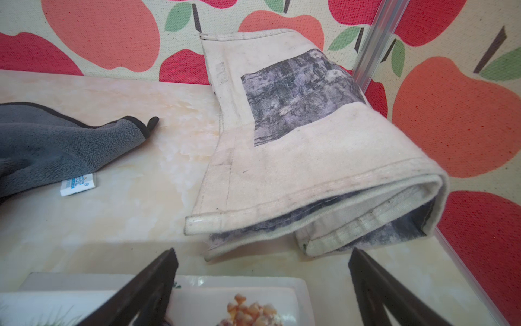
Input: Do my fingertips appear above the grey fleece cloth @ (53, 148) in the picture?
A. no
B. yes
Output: A
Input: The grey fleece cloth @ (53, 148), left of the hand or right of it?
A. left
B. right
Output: A
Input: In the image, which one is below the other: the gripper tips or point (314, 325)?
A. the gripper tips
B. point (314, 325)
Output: B
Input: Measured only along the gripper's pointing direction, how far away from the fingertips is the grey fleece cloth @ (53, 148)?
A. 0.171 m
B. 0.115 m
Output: B
